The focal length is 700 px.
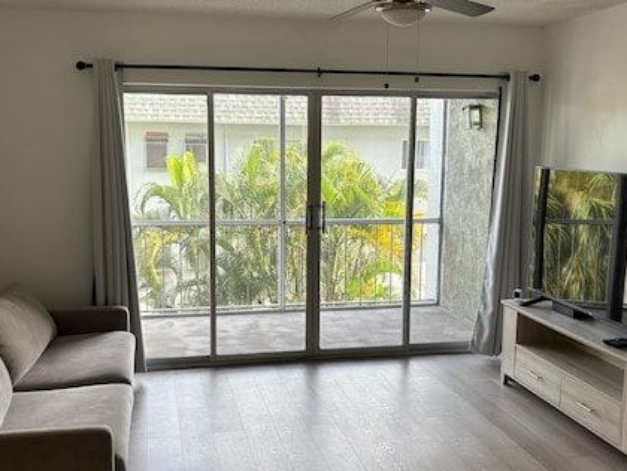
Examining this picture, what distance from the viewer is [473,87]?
5327mm

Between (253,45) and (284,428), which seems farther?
(253,45)

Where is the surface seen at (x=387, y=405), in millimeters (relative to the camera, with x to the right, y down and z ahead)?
(469, 1081, 4450)

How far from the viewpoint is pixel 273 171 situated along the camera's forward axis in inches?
207

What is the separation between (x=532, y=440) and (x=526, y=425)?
22 cm

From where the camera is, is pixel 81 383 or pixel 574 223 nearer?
pixel 81 383

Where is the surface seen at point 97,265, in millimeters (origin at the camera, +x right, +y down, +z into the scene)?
(-1468, 204, 4781)

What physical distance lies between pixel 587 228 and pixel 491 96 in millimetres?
1573

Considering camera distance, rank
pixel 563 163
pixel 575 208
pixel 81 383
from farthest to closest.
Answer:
pixel 563 163, pixel 575 208, pixel 81 383

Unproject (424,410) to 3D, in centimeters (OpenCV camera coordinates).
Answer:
(69, 109, 438)

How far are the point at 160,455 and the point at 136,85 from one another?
8.27ft

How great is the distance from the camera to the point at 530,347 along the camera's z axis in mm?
4647

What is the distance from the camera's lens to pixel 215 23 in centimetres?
488

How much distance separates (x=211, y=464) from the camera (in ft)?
11.8

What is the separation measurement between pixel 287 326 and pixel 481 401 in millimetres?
1621

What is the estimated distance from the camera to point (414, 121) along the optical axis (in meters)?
5.38

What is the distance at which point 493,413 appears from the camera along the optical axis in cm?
436

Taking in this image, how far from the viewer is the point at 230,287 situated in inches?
210

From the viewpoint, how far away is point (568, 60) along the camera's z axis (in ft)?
16.7

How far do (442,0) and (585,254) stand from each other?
1846 millimetres

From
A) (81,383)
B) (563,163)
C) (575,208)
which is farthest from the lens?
(563,163)

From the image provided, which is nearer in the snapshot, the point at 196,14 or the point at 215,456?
the point at 215,456

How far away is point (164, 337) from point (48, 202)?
51.4 inches
